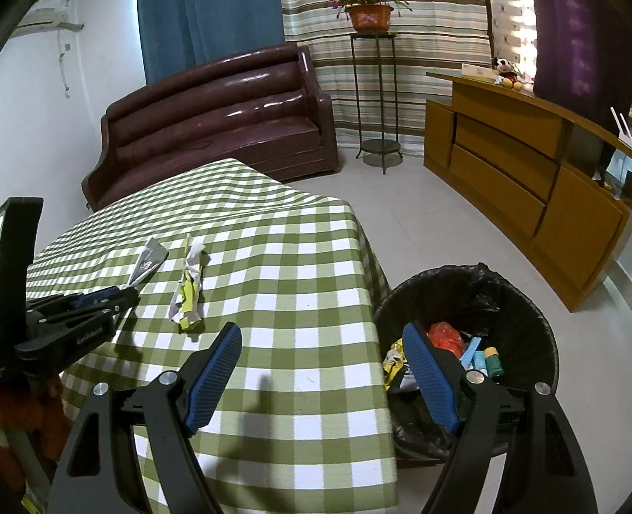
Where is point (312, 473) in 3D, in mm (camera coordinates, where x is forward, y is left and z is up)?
(91, 3, -104)

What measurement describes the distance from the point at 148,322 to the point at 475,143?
54.44 inches

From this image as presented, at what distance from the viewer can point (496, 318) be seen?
258 mm

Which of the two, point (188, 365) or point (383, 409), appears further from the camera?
point (383, 409)

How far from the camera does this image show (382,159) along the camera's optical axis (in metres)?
1.548

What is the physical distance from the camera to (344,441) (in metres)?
0.103

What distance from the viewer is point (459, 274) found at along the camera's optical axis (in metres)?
0.276

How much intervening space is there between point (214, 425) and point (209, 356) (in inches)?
2.57

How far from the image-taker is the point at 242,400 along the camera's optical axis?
12.4 centimetres

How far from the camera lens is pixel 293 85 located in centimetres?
165.4

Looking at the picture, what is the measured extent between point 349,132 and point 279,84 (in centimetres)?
68.2

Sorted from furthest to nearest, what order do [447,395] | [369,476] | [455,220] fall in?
1. [455,220]
2. [369,476]
3. [447,395]

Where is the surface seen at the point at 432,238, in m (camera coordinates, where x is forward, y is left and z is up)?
(1.065, -0.517, 0.082)

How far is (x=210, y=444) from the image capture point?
10.4cm

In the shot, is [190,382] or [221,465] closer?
[190,382]

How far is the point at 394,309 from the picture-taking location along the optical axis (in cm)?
27.1

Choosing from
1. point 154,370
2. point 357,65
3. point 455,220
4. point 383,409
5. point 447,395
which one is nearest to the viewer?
point 447,395

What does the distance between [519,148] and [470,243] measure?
1.603 ft

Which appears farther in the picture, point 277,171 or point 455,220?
point 277,171

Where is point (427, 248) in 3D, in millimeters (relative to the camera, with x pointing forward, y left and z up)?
(1023, -474, 36)

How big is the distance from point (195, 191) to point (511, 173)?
115.9cm

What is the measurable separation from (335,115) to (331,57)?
0.505 m

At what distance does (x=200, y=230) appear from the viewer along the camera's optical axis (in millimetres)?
262
